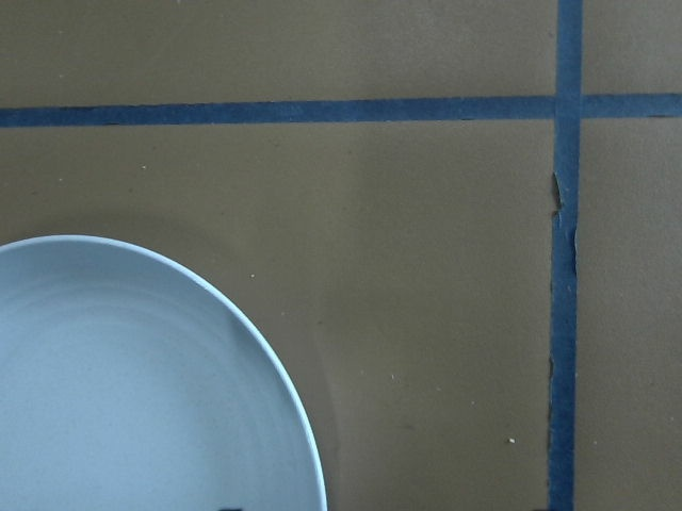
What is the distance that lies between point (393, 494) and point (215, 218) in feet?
0.480

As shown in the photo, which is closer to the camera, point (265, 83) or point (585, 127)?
point (585, 127)

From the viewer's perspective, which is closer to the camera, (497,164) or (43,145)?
(497,164)

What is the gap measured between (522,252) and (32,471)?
24.5cm

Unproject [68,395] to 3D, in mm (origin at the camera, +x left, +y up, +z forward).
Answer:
(128, -66, 230)

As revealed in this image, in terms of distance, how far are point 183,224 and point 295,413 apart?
10.3 centimetres

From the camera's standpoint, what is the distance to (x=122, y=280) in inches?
8.60

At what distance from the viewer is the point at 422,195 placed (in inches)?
8.49

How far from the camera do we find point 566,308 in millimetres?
204

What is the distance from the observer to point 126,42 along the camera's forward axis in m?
0.242

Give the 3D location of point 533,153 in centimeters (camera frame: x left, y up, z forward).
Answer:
(-8.1, 4.3, 20.9)

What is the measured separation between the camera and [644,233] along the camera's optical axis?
20.1 cm

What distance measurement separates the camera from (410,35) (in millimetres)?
220

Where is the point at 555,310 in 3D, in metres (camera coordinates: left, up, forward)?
(-0.089, -0.023, 0.205)

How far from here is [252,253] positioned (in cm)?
22.7

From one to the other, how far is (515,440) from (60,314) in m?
0.210

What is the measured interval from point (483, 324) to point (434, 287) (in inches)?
1.00

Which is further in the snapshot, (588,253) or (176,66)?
(176,66)

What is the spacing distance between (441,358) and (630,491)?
0.090 metres

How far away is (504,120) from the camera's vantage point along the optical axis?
8.33 inches

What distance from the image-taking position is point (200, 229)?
232 millimetres
